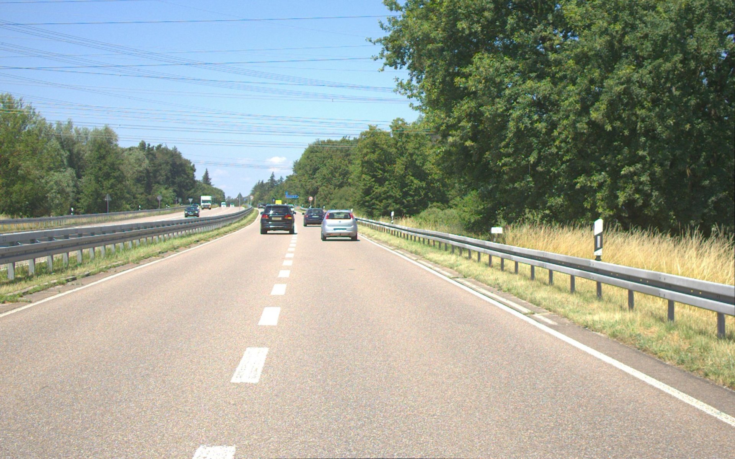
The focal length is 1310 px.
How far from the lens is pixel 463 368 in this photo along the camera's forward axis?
12683 mm

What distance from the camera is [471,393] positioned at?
10974mm

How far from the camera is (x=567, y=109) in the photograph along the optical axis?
43.0 meters

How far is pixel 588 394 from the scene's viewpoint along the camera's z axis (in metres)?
10.9

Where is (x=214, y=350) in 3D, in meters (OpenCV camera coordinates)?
(-1.63, 1.35, 14.19)

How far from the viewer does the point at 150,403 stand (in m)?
10.3

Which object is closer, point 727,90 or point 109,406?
point 109,406

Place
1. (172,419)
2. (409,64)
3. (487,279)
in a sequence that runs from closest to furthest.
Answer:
(172,419), (487,279), (409,64)

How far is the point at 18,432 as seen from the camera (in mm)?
8906

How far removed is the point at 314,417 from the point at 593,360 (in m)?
4.75

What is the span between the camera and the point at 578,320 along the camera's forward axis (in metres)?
18.0

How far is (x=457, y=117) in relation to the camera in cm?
4359

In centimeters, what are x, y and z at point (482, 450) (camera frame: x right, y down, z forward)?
(74, 143, 835)

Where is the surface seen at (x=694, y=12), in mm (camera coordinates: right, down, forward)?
(8696, -5566, 34639)

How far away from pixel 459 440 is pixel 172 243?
38.5m

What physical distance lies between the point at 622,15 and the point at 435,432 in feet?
99.3

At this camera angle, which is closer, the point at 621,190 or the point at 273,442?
the point at 273,442

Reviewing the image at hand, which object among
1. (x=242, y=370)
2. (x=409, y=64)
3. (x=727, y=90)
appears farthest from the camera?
(x=409, y=64)

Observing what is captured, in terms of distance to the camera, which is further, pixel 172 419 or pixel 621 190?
pixel 621 190

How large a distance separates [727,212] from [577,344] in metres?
23.7

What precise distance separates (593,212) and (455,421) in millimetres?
31564

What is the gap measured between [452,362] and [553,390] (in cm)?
203

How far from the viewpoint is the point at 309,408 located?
1010 centimetres
